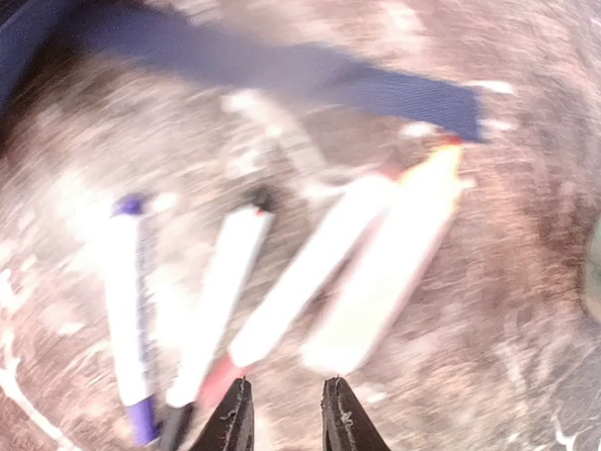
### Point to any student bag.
student bag not found

